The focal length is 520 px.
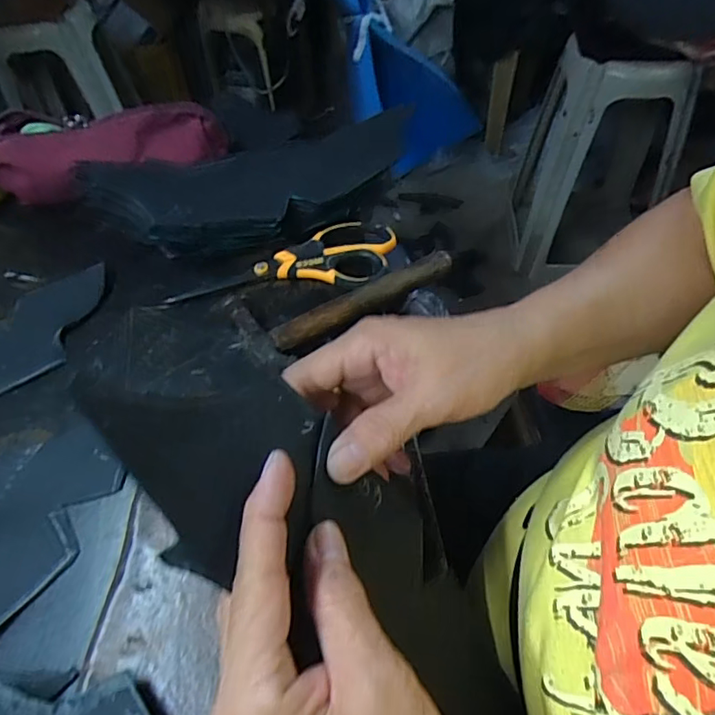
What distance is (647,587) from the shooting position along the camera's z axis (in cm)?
19.6

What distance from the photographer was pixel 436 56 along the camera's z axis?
170.2 centimetres

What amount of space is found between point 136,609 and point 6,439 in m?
0.178

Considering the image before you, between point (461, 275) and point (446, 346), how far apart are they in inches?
52.18

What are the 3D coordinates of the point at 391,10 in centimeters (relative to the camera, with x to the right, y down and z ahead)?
(11.7, -119.6, 178.8)

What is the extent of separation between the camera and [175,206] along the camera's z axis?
0.459 metres

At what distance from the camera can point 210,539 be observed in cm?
18.3

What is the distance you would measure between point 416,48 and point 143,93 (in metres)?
1.363

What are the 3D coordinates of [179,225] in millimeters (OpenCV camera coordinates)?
(-154, -114, 448)

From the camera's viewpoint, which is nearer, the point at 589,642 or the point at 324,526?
the point at 324,526

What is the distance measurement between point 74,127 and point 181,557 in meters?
0.498

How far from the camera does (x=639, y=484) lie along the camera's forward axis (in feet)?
0.683

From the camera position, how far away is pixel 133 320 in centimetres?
44.2

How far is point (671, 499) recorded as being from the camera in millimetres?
194

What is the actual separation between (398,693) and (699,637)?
0.344 feet

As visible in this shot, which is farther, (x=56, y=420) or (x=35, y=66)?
(x=35, y=66)

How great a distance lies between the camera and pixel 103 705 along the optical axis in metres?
0.248

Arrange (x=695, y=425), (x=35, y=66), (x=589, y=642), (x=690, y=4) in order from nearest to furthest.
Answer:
1. (x=695, y=425)
2. (x=589, y=642)
3. (x=690, y=4)
4. (x=35, y=66)

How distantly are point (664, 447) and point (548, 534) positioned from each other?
0.316 feet

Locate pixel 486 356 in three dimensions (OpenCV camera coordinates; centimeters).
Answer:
(6.0, 0.0, 24.1)

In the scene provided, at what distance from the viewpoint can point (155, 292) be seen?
1.506 feet

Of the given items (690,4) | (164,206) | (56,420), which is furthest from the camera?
(690,4)

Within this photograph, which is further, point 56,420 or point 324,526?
point 56,420
